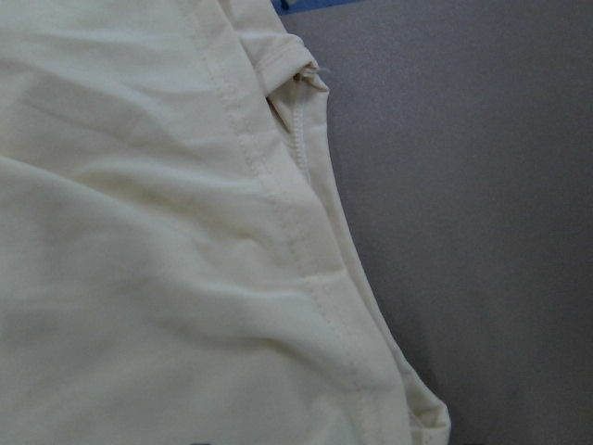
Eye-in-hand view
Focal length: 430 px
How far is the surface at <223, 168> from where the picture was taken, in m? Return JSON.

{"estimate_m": 0.200}

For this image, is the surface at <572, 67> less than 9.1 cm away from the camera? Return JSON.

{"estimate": false}

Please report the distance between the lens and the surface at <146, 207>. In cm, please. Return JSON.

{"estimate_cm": 19.5}

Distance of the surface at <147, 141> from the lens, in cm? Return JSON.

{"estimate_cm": 19.9}

